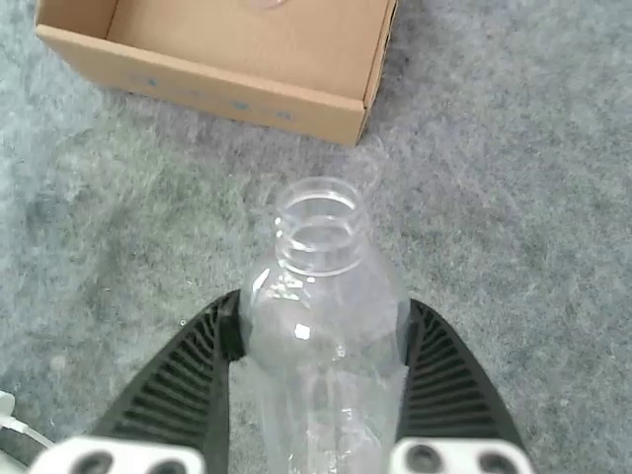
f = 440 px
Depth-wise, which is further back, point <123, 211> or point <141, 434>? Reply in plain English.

Point <123, 211> is more distant.

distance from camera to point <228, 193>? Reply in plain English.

0.251 m, roughly.

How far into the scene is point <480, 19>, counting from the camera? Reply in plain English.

Around 0.271 m.

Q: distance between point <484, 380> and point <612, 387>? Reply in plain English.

About 0.205 m, straight-line.

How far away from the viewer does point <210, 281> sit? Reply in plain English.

That's 0.246 m.

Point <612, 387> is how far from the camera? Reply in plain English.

0.248 m or so.

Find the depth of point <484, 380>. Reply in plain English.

0.096 m, roughly.

